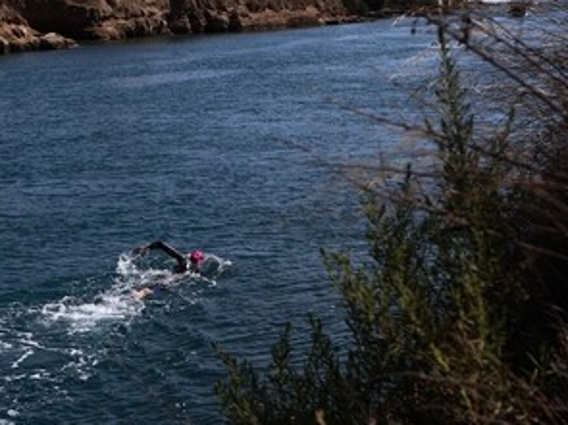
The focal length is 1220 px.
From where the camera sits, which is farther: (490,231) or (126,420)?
(126,420)

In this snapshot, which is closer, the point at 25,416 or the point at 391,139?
the point at 25,416

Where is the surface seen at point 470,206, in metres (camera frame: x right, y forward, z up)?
(0.99, 6.66, 0.03)

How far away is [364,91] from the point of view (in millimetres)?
37439

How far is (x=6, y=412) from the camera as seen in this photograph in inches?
560

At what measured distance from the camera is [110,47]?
249 ft

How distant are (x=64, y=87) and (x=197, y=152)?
20.2 metres

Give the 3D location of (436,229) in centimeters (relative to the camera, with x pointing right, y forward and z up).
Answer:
(90, 739, -11)

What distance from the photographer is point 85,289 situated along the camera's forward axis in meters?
19.2

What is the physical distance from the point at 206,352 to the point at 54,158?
16.6 metres

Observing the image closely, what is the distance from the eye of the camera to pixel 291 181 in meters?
26.9

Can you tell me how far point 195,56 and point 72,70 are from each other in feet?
29.3

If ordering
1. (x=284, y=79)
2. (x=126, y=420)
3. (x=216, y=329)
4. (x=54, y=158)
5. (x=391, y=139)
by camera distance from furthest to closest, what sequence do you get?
(x=284, y=79), (x=54, y=158), (x=391, y=139), (x=216, y=329), (x=126, y=420)

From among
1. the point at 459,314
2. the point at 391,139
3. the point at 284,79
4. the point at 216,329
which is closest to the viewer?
the point at 459,314

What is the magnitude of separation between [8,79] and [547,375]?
50.4 metres

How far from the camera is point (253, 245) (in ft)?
70.5

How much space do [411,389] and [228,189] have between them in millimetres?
19792

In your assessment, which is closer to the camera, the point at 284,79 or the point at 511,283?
the point at 511,283

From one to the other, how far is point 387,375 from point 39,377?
9.30m

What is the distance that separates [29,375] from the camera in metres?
15.5

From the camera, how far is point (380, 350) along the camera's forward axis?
7.12 metres

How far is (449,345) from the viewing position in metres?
6.24

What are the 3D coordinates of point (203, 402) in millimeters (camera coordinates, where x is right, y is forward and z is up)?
(-926, 14000, -2193)
